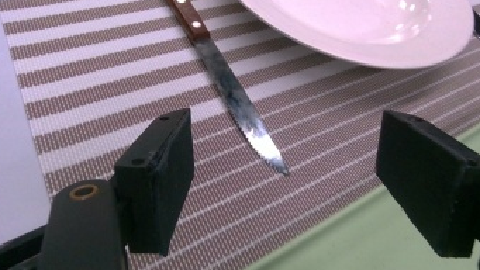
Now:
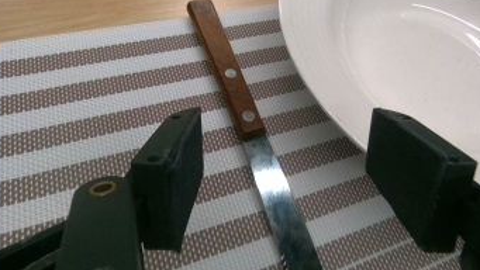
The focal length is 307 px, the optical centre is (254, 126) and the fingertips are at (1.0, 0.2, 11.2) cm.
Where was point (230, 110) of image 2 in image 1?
[183, 24]
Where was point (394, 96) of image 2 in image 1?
[303, 12]
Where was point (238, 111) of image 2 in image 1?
[189, 22]
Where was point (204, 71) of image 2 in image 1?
[161, 4]
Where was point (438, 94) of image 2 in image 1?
[332, 10]
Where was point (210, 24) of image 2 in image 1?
out of view
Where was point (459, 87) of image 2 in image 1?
[345, 5]
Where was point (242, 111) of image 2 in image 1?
[192, 21]
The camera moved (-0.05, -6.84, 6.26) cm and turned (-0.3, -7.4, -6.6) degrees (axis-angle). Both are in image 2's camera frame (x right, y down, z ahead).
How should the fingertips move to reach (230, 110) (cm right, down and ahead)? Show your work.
In image 1: (183, 24)
Lens distortion: small
Corrected for the turn = (183, 24) rotated by (0.3, 7.4, 6.6) degrees = (236, 19)
Disparity in y = 19 - 110 = -91 px
Pixels from centre = 19 - 126 = -107 px
Depth = (focal length × move down - pixels from centre × move ahead) / disparity = (307 × (-6.84) - (-107) × 6.26) / (-91) = (-2099.88 - (-669.82)) / (-91) = -1430.06 / (-91) = 15.7 cm
Right of the camera = (x - centre x) × depth / focal length = (230 - 254) × 15.7 / 307 = -1.2 cm
Down from the camera = (y - centre y) × depth / focal length = (110 - 126) × 15.7 / 307 = -0.8 cm
From the fingertips = (right, down, depth) - fingertips = (-1.2, -0.8, 15.7) - (1.0, 0.2, 11.2) = (-2.2, -1.0, 4.5) cm
Would the fingertips close on that exact spot? no
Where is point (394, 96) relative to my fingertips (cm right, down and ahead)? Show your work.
In image 1: (303, 12)
Lens distortion: small
Corrected for the turn = (303, 12) rotated by (0.3, 7.4, 6.6) degrees = (358, 15)
Disparity in y = 15 - 96 = -81 px
Pixels from centre = 15 - 126 = -111 px
Depth = (focal length × move down - pixels from centre × move ahead) / disparity = (307 × (-6.84) - (-111) × 6.26) / (-81) = (-2099.88 - (-694.86)) / (-81) = -1405.02 / (-81) = 17.3 cm
Right of the camera = (x - centre x) × depth / focal length = (394 - 254) × 17.3 / 307 = 7.9 cm
Down from the camera = (y - centre y) × depth / focal length = (96 - 126) × 17.3 / 307 = -1.7 cm
From the fingertips = (right, down, depth) - fingertips = (7.9, -1.7, 17.3) - (1.0, 0.2, 11.2) = (6.9, -1.9, 6.1) cm
Would the fingertips close on that exact spot? no
